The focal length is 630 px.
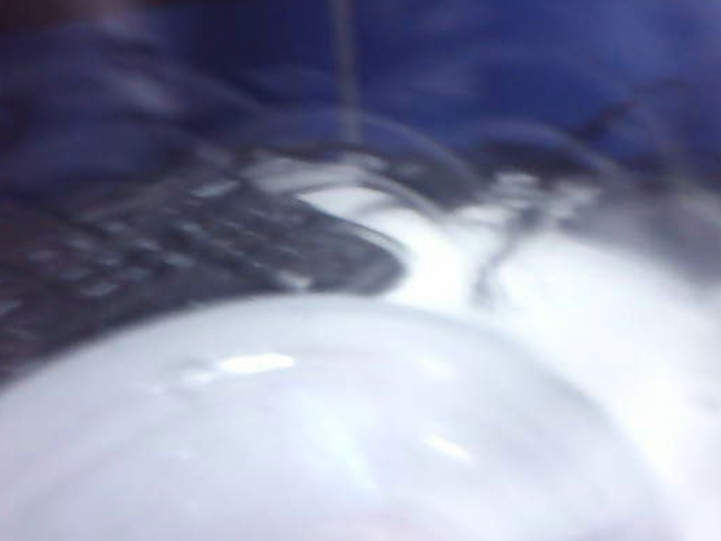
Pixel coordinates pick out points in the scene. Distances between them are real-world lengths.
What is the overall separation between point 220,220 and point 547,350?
0.580 ft

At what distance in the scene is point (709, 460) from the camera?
0.689 feet

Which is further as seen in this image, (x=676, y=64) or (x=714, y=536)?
(x=676, y=64)

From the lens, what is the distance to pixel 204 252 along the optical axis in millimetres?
305

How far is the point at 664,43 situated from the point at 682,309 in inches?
11.15

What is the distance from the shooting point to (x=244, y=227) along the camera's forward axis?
0.33 m

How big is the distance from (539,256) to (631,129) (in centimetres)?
23.9

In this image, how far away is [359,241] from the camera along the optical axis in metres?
0.33

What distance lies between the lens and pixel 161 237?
0.31 m

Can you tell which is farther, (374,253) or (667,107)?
(667,107)

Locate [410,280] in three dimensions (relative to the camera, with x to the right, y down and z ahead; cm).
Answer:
(2.6, 0.5, 32.8)

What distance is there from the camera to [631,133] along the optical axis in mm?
517

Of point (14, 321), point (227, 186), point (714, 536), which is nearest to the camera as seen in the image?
point (714, 536)

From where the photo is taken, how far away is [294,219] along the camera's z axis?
13.31 inches

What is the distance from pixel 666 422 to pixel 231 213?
0.23 m

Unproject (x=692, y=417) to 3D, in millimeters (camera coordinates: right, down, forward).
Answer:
(123, 54, 228)

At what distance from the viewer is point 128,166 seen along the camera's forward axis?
482mm

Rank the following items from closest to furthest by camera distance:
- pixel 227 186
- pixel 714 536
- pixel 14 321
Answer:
pixel 714 536
pixel 14 321
pixel 227 186

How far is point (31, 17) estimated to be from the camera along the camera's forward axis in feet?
0.89

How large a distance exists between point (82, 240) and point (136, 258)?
0.103 ft

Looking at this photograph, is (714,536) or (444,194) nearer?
(714,536)

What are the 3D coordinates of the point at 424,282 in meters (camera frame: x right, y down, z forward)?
(0.033, 0.006, 0.325)

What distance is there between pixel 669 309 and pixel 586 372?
7.0cm
